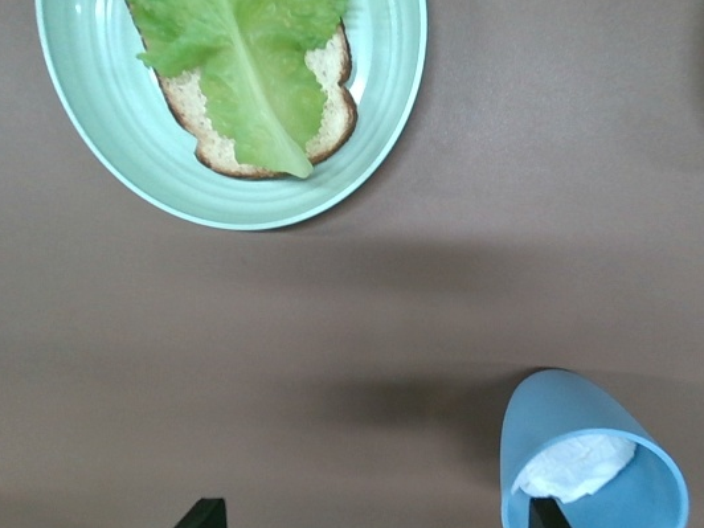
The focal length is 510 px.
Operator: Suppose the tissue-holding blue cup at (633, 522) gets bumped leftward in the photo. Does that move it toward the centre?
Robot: Yes
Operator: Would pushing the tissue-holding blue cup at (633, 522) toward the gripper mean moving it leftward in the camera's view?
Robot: Yes
